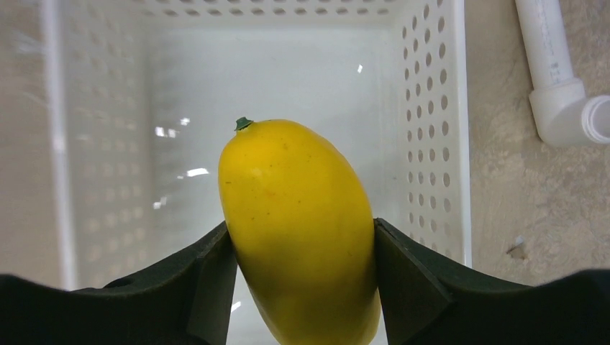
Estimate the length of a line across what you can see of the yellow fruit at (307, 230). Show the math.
Real size ≈ 5.5 cm
Edge pixels: (231, 238), (373, 225)
Size in pixels = √((373 − 231)² + (238 − 225)²) = 143 px
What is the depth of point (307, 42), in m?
0.238
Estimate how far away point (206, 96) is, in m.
0.234
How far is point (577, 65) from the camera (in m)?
0.263
